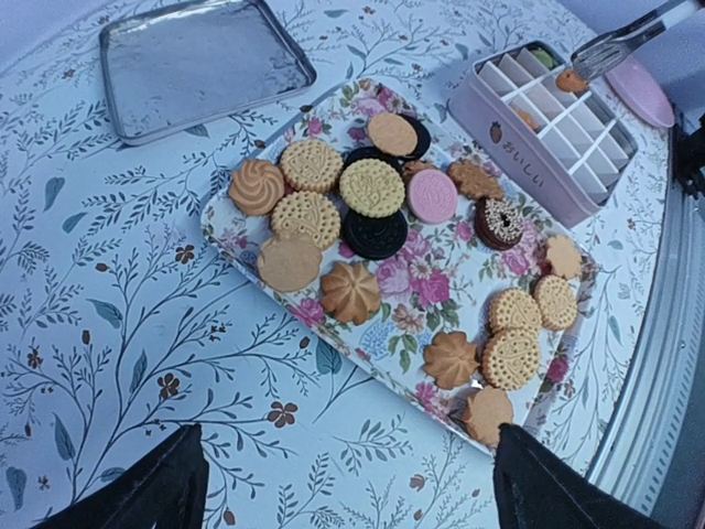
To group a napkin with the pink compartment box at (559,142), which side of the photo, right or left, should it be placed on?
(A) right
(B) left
(A) right
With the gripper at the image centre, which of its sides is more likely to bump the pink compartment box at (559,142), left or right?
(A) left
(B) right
(B) right
